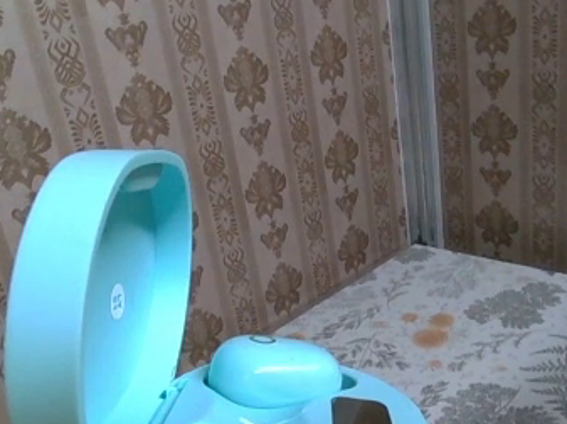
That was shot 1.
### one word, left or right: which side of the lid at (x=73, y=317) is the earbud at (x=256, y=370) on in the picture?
right

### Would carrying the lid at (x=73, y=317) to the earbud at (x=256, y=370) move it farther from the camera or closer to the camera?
farther

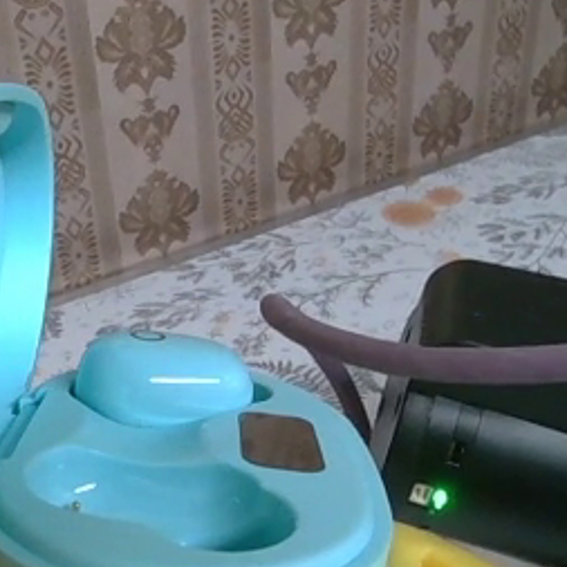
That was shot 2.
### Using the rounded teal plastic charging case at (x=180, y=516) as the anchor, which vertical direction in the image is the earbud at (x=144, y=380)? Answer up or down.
up

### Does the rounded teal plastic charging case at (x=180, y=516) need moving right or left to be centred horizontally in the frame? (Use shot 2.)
right

